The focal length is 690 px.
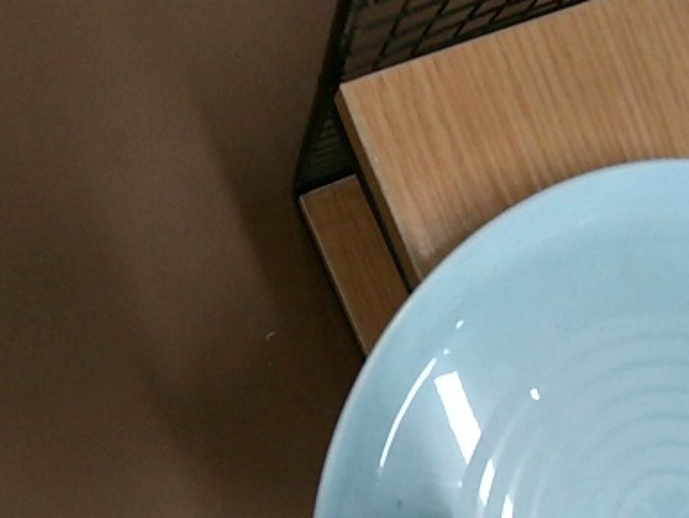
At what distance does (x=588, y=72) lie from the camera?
0.189 metres

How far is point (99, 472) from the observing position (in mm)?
302

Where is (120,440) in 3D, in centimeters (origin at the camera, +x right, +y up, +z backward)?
(-9.6, -7.8, -30.5)

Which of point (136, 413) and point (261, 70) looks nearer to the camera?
point (136, 413)

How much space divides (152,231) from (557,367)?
0.212 metres

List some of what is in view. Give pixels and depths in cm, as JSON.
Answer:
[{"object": "plate", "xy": [663, 484], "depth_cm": 16.1}]

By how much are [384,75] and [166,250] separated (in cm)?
16.6

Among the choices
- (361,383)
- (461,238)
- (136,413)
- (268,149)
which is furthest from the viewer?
(268,149)

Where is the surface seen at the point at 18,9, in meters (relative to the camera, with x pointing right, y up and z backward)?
(-0.137, 0.105, -0.324)

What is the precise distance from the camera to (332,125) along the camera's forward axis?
0.256 metres

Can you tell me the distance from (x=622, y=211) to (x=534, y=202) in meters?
0.024

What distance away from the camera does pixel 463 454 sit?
15.5 centimetres

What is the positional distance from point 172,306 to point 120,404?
0.048 m

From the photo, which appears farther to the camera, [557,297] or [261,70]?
[261,70]

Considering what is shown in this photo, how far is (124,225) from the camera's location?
31.8 cm

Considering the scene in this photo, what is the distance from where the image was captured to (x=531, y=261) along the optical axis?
0.506ft

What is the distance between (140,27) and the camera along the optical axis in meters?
0.329

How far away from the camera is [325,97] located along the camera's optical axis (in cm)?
22.5
